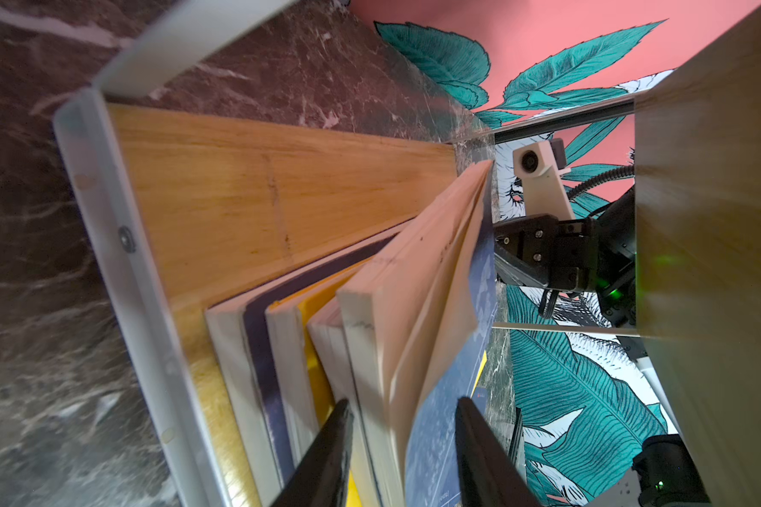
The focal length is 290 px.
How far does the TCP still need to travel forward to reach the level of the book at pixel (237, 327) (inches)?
0.4in
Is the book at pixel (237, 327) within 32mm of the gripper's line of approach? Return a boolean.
false
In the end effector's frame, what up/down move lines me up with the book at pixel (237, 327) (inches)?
up by 1.0in
